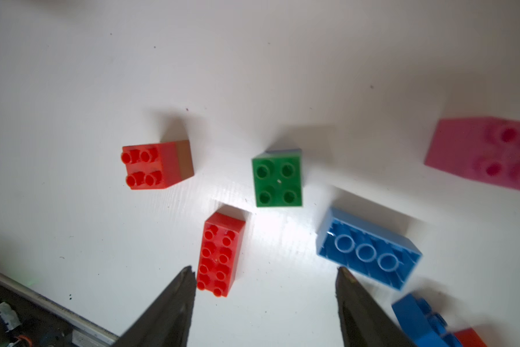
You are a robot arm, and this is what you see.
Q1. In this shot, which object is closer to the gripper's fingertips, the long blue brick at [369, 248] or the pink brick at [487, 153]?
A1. long blue brick

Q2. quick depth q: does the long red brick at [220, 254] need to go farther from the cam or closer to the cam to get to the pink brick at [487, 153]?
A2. closer

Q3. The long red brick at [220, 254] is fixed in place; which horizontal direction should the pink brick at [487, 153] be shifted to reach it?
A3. left

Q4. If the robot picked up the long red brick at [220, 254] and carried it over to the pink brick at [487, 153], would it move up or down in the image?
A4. up

